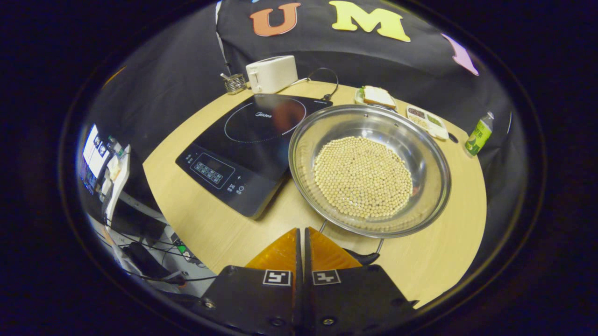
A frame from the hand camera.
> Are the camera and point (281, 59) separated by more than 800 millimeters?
No
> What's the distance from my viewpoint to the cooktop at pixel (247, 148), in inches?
9.9 inches
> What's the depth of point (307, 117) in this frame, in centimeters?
25.9 centimeters
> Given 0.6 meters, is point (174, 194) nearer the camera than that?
Yes
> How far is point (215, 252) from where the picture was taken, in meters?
0.186 meters
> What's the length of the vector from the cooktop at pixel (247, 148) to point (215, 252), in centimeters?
21.5 centimeters
